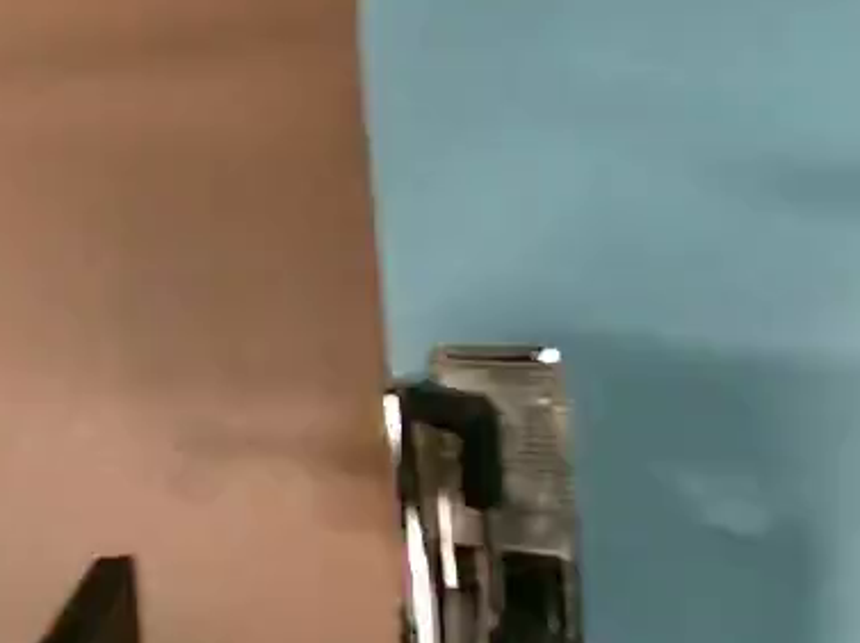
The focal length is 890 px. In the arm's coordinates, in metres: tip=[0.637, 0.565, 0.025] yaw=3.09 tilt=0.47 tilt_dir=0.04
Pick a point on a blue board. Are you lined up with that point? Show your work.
Blue board: at (733, 142)
Spot straight below the gripper: (363, 535)
Error right in the image ~ 0.063 m
Error up in the image ~ 0.076 m
Image right, in the arm's axes = (cos(yaw), sin(yaw)) = (cos(3.09), sin(3.09)) = (-0.999, 0.052)
Image up, in the arm's axes = (-sin(yaw), cos(yaw)) = (-0.052, -0.999)
Move = error right * image right + error up * image up = 0.063 * (-0.999, 0.052) + 0.076 * (-0.052, -0.999) = (-0.067, -0.073) m
New position = tip + move = (0.637, 0.565) + (-0.067, -0.073) = (0.570, 0.492) m
Length of the move = sqrt((-0.067)**2 + (-0.073)**2) = 0.099 m
Lined up (within 0.02 m)? 0.099 >= 0.02, so no
